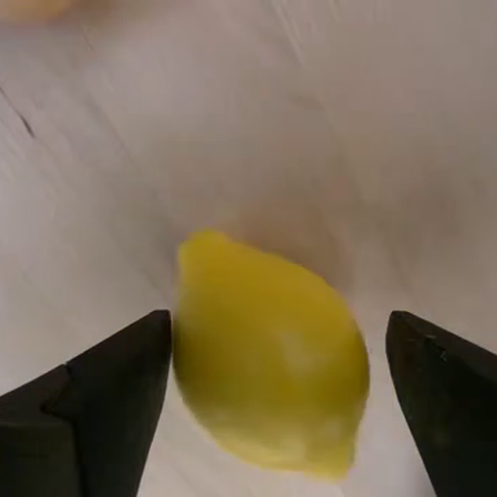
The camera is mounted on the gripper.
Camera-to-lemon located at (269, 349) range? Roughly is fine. 88 mm or so.
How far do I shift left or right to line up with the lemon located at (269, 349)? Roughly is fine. About 4 mm to the left, I think.
